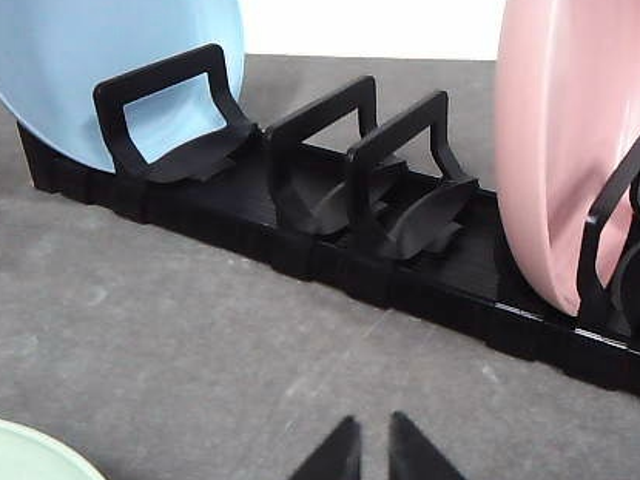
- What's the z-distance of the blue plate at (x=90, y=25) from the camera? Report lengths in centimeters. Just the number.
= 45.1
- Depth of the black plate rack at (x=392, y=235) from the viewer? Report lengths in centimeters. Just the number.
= 35.4
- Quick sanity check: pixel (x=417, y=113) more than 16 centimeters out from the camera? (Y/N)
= Y.
